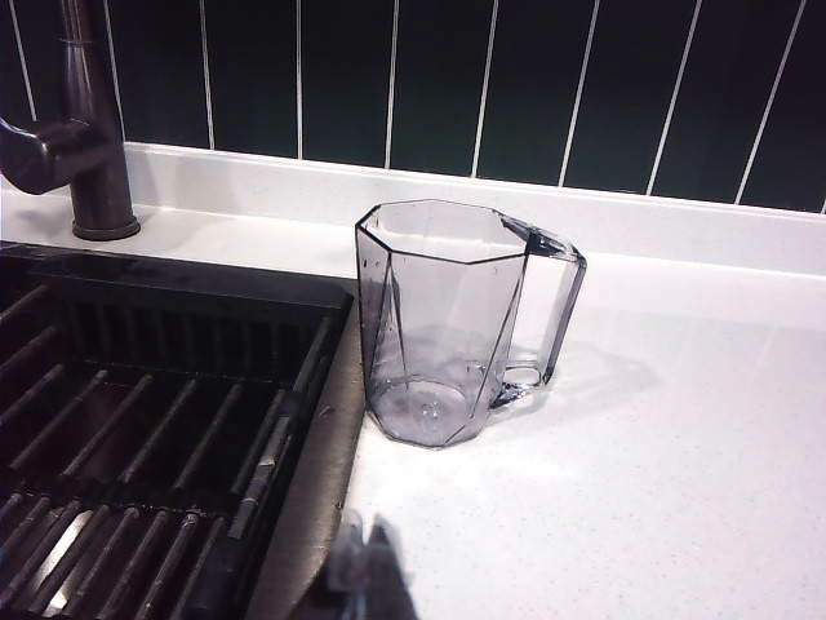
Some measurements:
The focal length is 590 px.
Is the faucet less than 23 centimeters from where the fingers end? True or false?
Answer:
false
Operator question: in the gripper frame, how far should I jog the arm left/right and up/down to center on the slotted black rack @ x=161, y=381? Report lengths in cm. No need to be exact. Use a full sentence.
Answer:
In the gripper's own frame, pointing the fingers straight at the slotted black rack @ x=161, y=381 calls for a shift of 18 centimeters left and 18 centimeters down.
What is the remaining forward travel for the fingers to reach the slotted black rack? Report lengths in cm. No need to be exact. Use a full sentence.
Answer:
Along the tool axis, the slotted black rack sits beyond the tool tip by 26 centimeters.
